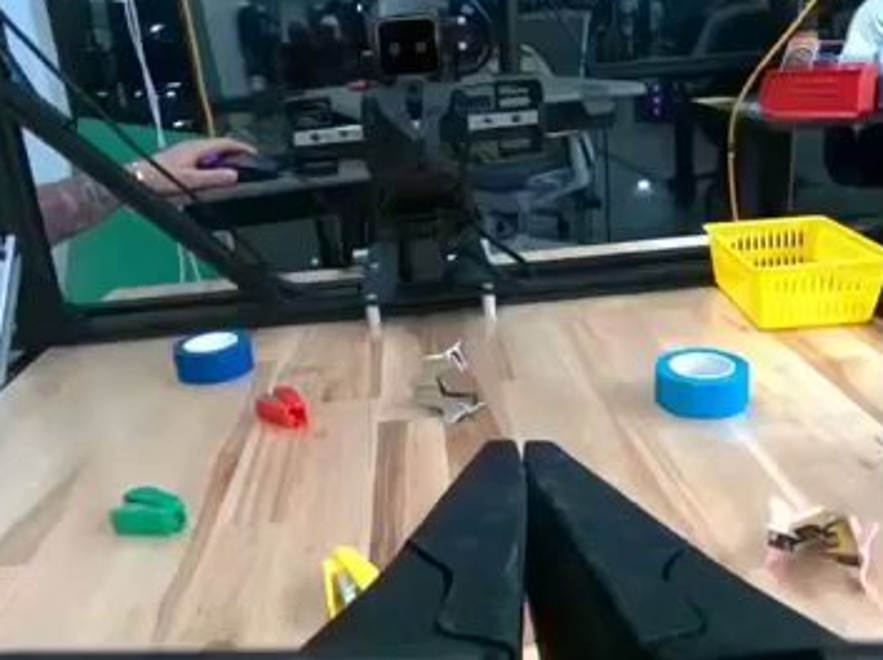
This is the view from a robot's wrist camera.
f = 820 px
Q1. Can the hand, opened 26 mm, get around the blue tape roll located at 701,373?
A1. No.

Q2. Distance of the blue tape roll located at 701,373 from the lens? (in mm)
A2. Its depth is about 539 mm.

